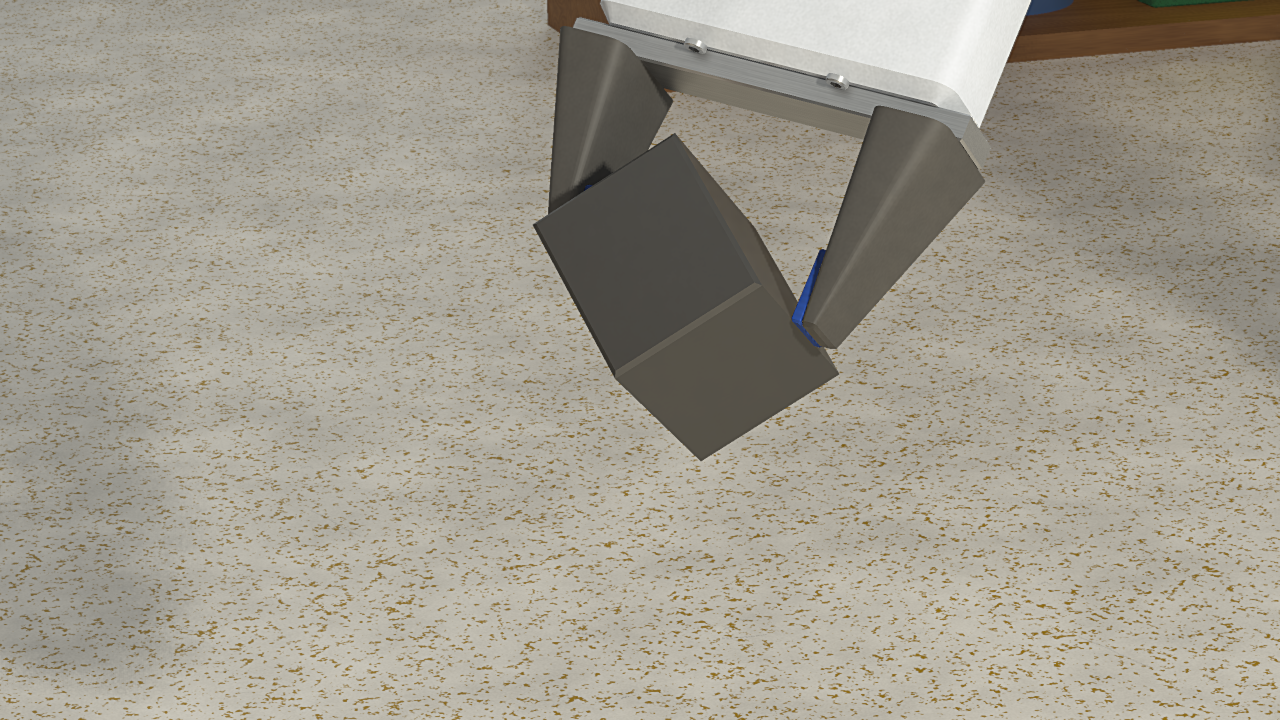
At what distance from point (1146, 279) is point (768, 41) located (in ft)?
2.738

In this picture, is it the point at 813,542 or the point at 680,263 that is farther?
the point at 813,542

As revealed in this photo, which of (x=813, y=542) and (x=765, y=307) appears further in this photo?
(x=813, y=542)

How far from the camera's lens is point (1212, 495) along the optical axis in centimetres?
126.1

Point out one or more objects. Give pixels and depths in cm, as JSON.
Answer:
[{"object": "block", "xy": [683, 298], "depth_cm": 69.6}]

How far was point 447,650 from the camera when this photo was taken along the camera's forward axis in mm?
1129

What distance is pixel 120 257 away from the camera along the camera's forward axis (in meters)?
1.605

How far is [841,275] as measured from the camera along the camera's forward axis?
705 millimetres

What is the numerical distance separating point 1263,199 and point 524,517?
55.5 cm

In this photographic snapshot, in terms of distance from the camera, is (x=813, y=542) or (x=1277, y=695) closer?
(x=1277, y=695)

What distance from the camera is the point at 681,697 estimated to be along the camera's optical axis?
1.087 metres

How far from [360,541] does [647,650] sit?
0.148 metres

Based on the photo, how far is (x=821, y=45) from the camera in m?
0.722

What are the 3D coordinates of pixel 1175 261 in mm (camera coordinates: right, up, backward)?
(240, 44, -1565)

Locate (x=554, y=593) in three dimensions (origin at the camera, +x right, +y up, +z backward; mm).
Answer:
(-29, -79, -1177)

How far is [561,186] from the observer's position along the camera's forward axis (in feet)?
2.412

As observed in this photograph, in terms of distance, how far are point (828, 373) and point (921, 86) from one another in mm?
65

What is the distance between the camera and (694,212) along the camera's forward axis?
0.702 metres
